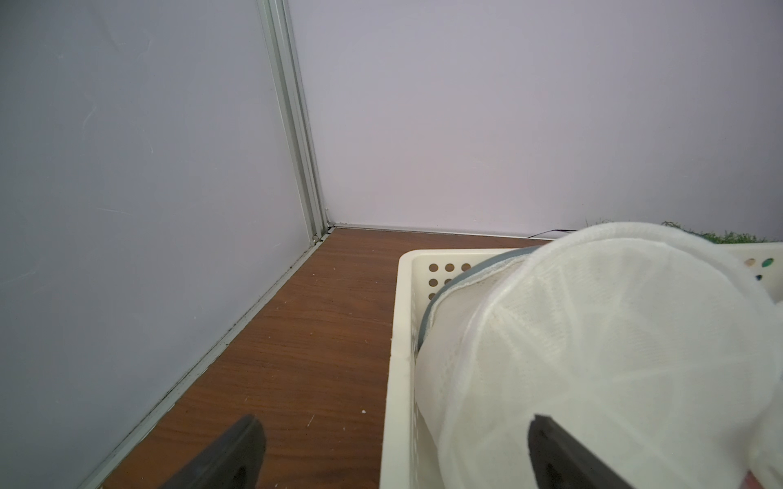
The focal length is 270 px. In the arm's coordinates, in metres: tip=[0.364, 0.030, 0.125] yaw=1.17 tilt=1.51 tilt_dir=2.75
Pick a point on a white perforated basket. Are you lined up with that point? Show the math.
White perforated basket: pixel (409, 461)
Going straight down, the gripper lands at: (394, 460)
Gap right in the image ≈ 0.005 m
Gap up in the image ≈ 0.000 m
Image right, in the arm's axes = (cos(yaw), sin(yaw)) = (cos(1.17), sin(1.17)) = (0.390, 0.921)
Image up, in the arm's axes = (-sin(yaw), cos(yaw)) = (-0.921, 0.390)
Move = gap right × image right + gap up × image up = 0.005 × (0.390, 0.921) + 0.000 × (-0.921, 0.390) = (0.002, 0.005) m
Target = tip + move = (0.364, 0.030) + (0.002, 0.005) = (0.366, 0.035) m
Length of the move = √(0.002² + 0.005²) = 0.005 m
Lined up (within 0.02 m)? 0.005 < 0.02, so yes
